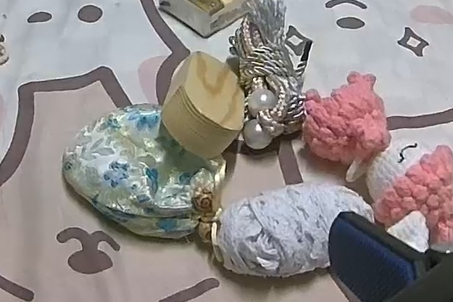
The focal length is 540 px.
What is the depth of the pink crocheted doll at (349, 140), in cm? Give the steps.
Actual span ≈ 4.9 cm
Edge pixels: (333, 90), (359, 169)
Apparent span = sqrt((359 - 333)^2 + (169 - 90)^2) = 83 px
Depth = focal length * actual span / apparent span = 540 * 4.9 / 83 = 31.9 cm
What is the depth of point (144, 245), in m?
0.290
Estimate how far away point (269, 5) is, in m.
0.356
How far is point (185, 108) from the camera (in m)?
0.299
